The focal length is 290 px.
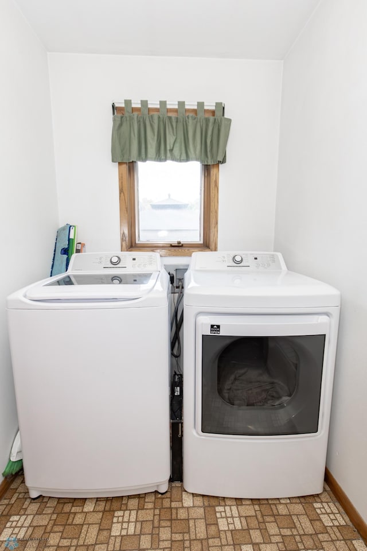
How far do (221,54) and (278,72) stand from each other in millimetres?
440

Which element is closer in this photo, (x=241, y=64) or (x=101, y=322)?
(x=101, y=322)

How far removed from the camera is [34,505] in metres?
1.38

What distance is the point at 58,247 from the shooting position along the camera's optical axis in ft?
6.76

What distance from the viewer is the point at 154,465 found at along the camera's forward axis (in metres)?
1.37

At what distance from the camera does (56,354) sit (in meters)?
1.24

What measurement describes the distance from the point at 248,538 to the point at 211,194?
201 centimetres

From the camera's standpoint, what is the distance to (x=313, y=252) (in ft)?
5.45

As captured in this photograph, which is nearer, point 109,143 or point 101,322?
point 101,322

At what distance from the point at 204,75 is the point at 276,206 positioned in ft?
3.56

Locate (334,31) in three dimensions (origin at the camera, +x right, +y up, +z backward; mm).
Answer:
(753, 1221, -1430)

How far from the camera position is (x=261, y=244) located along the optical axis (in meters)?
2.30

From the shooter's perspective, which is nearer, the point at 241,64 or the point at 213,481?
the point at 213,481

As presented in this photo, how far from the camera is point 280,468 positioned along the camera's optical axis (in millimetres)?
1370

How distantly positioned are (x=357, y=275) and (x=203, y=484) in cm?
123

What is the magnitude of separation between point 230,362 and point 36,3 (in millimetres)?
2164

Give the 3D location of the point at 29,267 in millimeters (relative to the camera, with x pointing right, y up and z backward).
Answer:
(-930, 50, -1727)

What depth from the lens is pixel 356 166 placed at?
1.27 m

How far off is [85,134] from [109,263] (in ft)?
3.29

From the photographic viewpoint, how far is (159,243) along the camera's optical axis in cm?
230

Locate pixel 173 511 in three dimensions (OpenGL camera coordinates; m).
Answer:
(-0.05, -1.11, -1.34)
